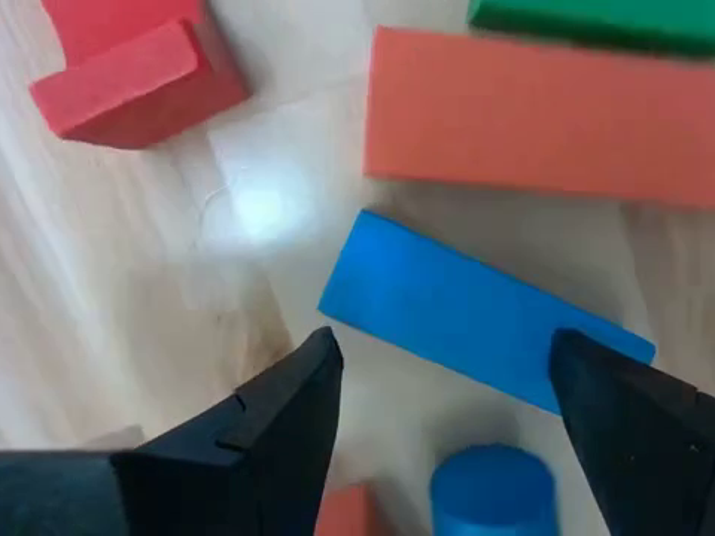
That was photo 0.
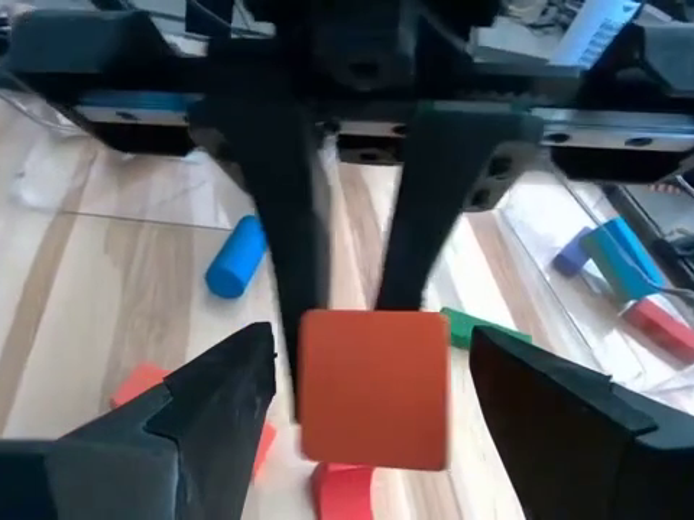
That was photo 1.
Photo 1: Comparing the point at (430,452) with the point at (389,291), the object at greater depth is the point at (389,291).
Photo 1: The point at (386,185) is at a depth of forty-eight centimetres.
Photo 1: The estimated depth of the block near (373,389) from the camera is nine centimetres.
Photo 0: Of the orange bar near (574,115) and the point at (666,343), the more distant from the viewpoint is the point at (666,343).
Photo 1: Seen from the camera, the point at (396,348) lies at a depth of nine centimetres.
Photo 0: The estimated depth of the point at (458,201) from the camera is ten centimetres.
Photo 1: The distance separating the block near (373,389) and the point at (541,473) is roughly three centimetres.
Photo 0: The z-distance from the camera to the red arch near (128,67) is eight centimetres.
